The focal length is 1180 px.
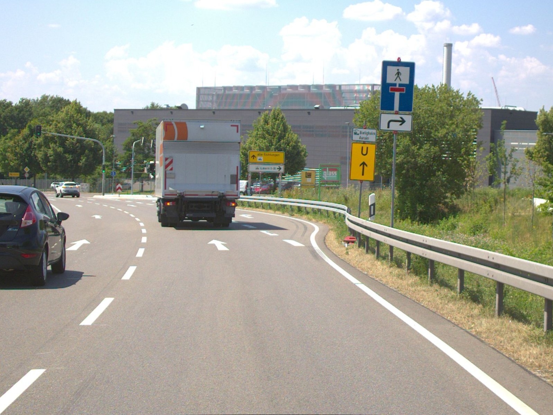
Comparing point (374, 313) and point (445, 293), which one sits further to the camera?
point (445, 293)

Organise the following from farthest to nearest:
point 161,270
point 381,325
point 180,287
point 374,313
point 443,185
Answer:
point 443,185 → point 161,270 → point 180,287 → point 374,313 → point 381,325

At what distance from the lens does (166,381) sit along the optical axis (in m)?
9.18

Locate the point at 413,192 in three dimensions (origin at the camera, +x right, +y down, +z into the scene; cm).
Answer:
(758, -83, 6544)

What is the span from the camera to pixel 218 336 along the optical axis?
11.7 m

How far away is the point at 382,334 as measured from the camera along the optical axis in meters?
12.0

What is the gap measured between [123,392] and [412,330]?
14.7 ft

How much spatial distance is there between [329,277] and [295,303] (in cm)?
411

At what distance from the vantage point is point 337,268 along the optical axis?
2097cm

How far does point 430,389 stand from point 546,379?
122cm

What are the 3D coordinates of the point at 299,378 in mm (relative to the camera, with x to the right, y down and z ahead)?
(179, 1321, 9238)

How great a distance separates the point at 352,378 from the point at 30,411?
2709 millimetres

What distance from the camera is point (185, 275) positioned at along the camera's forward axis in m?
19.4

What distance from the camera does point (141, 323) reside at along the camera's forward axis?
42.1ft

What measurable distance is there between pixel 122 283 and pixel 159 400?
31.5ft

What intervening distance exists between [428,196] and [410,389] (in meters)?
55.4

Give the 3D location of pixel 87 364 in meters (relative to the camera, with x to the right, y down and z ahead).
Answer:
(-1.60, 1.32, 10.01)

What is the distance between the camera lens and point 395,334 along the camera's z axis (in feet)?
39.7

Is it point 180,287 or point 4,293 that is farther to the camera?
point 180,287

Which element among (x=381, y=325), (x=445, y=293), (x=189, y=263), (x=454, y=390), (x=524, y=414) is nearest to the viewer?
(x=524, y=414)

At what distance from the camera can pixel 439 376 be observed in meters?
9.53

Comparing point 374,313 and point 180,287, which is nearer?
point 374,313

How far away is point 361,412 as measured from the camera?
26.0ft
